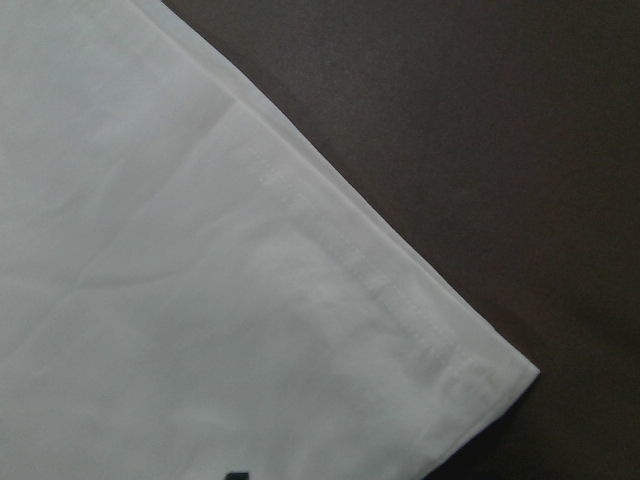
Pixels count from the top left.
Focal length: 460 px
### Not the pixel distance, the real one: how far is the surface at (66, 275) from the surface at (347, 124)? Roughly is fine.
6 in

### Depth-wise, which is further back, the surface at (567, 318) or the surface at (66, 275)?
the surface at (66, 275)

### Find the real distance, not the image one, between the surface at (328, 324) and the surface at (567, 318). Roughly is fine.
3 in

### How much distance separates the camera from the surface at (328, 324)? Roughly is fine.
7 in

